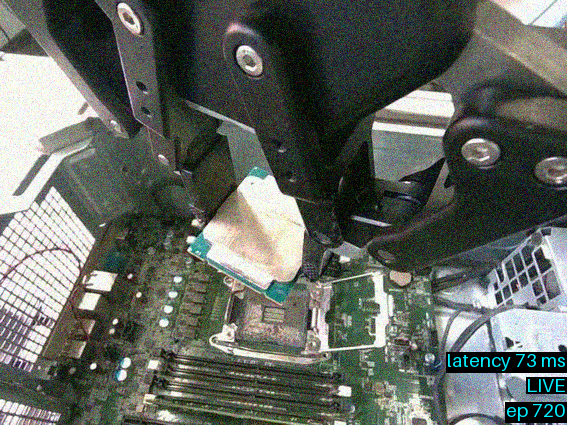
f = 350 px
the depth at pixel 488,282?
About 34.3 cm.

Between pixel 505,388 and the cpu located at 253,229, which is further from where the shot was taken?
Pixel 505,388.

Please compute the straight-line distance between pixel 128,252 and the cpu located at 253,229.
About 24.6 cm.

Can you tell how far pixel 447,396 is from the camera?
About 28.8 cm.

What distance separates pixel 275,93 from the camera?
About 6.5 cm.

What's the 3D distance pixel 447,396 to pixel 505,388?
About 5.2 cm.

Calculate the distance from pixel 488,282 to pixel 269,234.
About 29.5 cm.

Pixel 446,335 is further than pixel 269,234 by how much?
About 17.4 cm.

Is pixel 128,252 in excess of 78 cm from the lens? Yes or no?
No.

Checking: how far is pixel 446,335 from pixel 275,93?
About 31.8 cm.

